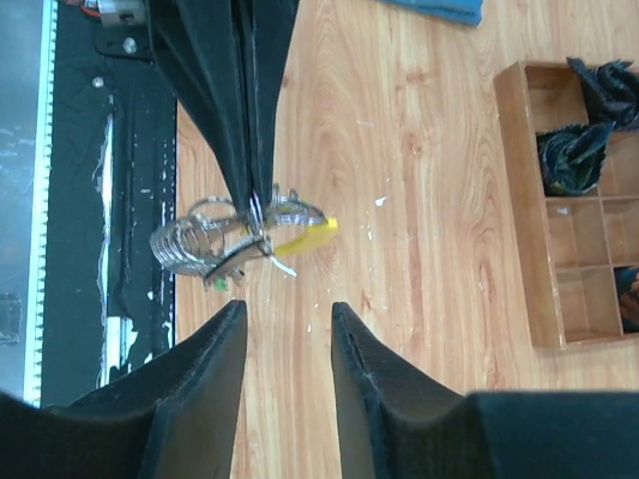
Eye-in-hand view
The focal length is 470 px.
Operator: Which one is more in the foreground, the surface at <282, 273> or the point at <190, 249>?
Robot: point at <190, 249>
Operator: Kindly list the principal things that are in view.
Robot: Dark gripper parts, silvery looped bundle, yellow piece, divided tray, dark crumpled items, blue item, wood-grain surface
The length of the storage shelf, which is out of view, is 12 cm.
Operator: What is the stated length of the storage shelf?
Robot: 12 cm
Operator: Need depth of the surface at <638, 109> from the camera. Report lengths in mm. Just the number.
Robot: 568
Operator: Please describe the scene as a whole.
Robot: The photo looks down on a surface with a light wood-grain finish, with dark gripper parts extending into view from the edges. A tangled bundle of silvery, wire-like loops with a yellow piece is held at the tip of the dark jaws near the upper left. A dark strip runs down the left side, and a divided tray holding dark, crumpled items is at the right.
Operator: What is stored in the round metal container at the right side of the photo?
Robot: The container at the right is not round metal but a rectangular, wood-coloured tray divided into compartments.
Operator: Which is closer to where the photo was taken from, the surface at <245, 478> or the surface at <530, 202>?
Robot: surface at <245, 478>
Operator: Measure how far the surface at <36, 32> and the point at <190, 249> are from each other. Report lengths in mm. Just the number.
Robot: 389
